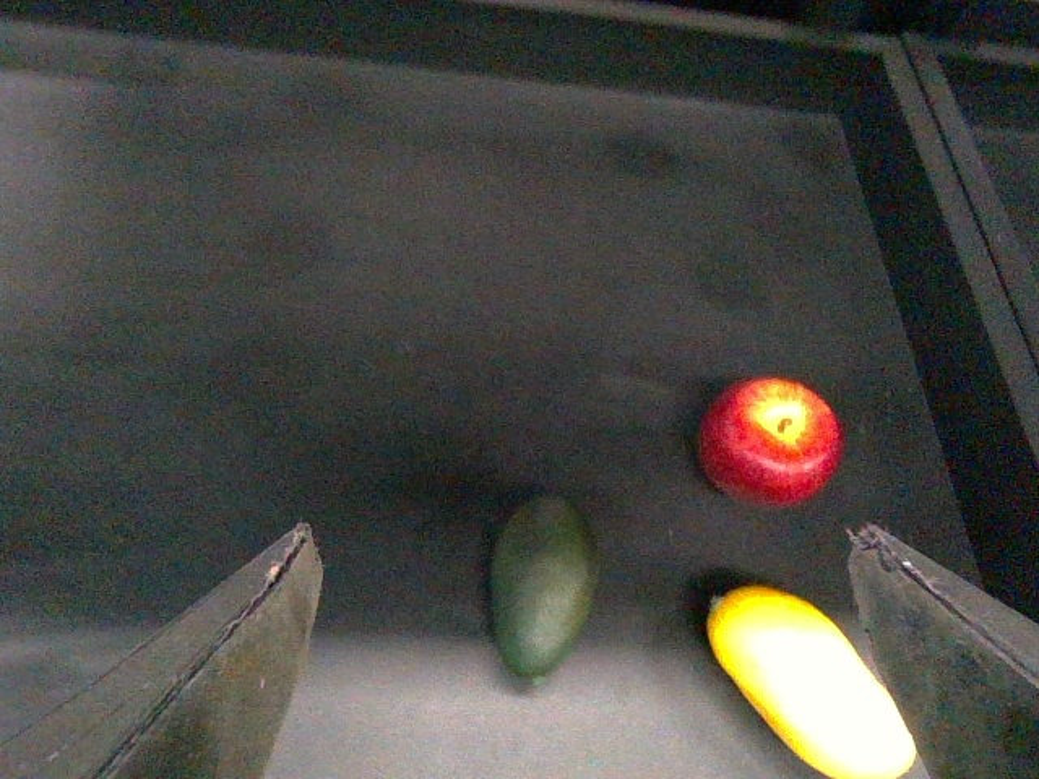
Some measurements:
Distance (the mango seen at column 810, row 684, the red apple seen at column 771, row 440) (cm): 12.6
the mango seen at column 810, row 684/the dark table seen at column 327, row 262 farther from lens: dark table
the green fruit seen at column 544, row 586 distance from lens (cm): 32.4
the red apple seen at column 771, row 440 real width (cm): 7.9
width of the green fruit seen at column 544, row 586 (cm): 5.6
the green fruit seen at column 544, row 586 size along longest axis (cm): 9.6
